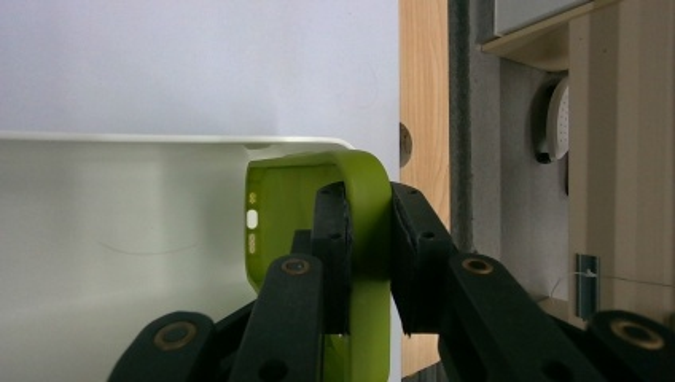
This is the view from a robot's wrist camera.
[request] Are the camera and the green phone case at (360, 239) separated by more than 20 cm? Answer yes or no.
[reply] No.
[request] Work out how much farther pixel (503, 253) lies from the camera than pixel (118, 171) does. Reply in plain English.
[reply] The offset in depth of pixel (503, 253) relative to pixel (118, 171) is 134.0 cm.
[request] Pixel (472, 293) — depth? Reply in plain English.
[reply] Along the camera's viewing axis, pixel (472, 293) is 6.2 cm out.
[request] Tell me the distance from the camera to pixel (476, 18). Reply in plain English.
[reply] By my estimate, pixel (476, 18) is 142.9 cm from the camera.
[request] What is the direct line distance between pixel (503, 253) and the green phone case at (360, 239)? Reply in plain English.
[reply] Pixel (503, 253) and the green phone case at (360, 239) sit about 165.3 cm from each other.
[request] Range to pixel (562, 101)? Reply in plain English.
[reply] By my estimate, pixel (562, 101) is 157.5 cm from the camera.
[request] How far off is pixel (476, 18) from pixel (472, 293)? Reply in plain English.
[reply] From pixel (472, 293) to pixel (476, 18) it is 164.9 cm.
